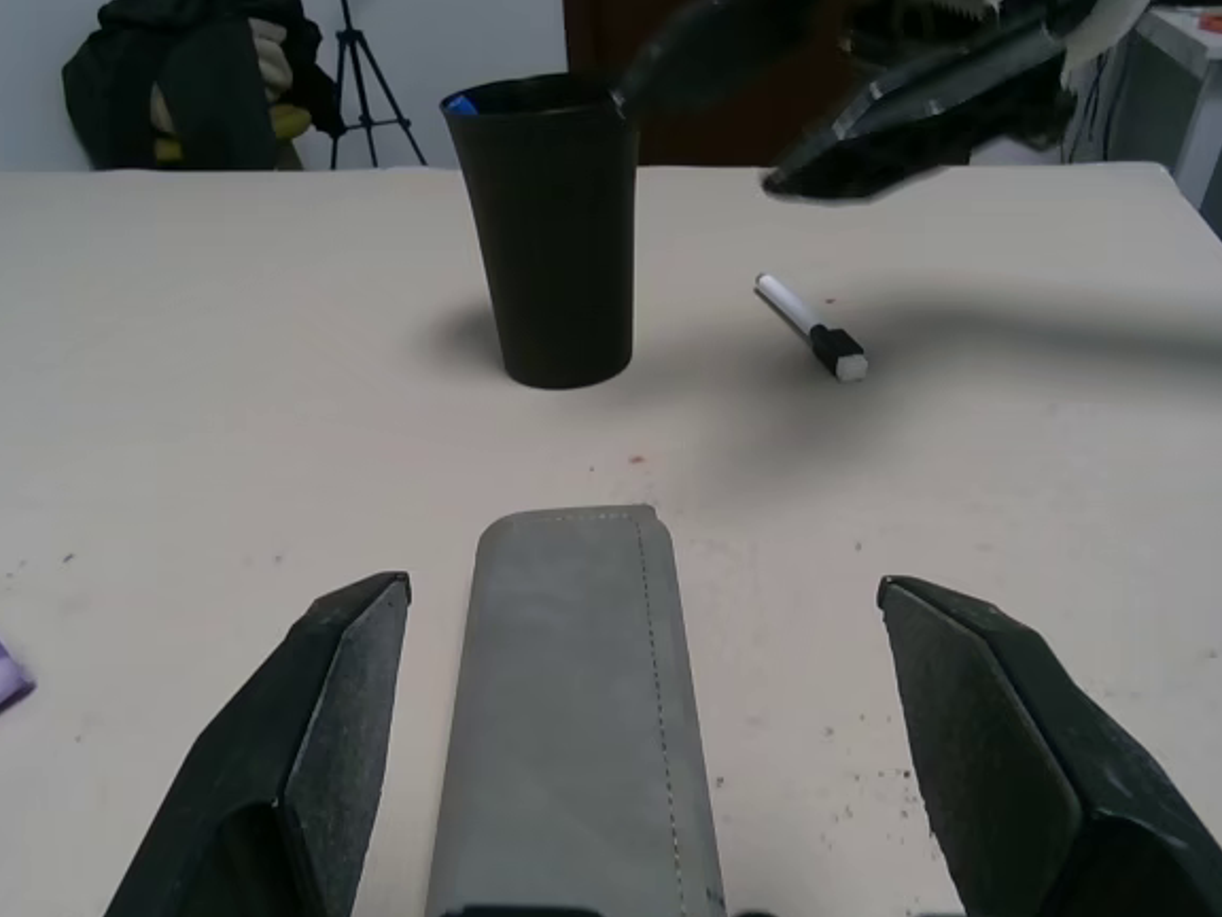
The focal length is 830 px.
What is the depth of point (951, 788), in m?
0.097
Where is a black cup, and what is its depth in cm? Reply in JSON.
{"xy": [548, 153], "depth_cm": 30.1}
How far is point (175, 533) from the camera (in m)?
0.304
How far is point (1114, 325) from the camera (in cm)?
36.9
